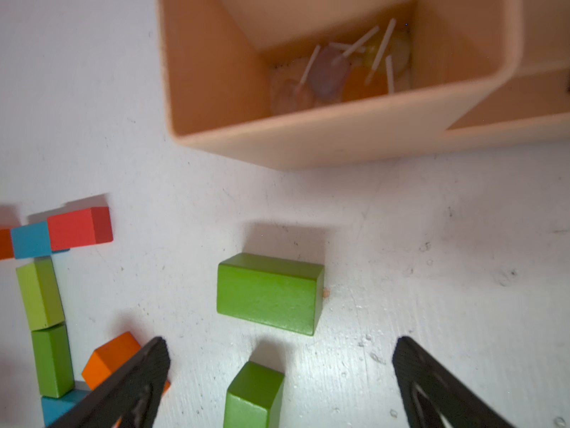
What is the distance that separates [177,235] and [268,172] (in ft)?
0.296

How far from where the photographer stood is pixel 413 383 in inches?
3.25

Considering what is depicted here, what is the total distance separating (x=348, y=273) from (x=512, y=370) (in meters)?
0.093

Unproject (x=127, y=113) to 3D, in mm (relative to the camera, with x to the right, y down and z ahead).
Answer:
(-132, -78, 199)

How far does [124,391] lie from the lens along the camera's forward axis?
70 mm

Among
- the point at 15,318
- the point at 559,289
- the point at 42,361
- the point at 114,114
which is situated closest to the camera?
the point at 559,289

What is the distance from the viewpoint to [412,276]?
5.47 inches

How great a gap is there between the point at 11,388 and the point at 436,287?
460 millimetres

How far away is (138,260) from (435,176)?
0.228m

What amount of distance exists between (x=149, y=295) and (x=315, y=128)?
0.205 meters

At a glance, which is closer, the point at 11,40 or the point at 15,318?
the point at 11,40

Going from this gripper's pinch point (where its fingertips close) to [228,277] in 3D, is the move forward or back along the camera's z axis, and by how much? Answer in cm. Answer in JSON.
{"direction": "forward", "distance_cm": 5.2}

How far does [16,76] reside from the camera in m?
0.243

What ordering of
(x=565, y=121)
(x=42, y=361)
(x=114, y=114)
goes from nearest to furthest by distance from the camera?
(x=565, y=121), (x=114, y=114), (x=42, y=361)

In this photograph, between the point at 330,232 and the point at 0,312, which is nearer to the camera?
the point at 330,232

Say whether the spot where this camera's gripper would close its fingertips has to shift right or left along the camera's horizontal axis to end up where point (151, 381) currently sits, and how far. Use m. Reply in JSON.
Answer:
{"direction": "left", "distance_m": 0.047}

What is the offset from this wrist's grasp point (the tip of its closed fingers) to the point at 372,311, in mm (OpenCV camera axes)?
(53, 5, 52)

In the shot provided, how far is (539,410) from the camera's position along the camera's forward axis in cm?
12.4

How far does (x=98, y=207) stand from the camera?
0.216m

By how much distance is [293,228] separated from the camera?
0.524ft

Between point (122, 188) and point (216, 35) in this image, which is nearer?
point (216, 35)

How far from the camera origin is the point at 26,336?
0.867ft

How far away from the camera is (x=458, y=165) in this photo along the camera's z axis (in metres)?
0.129

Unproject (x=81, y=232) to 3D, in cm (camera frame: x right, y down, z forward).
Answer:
(-17.4, 1.5, 20.3)

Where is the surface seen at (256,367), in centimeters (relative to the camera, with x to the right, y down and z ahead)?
(-2.0, 10.2, 17.0)

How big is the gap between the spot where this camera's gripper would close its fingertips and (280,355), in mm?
84

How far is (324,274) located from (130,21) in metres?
0.239
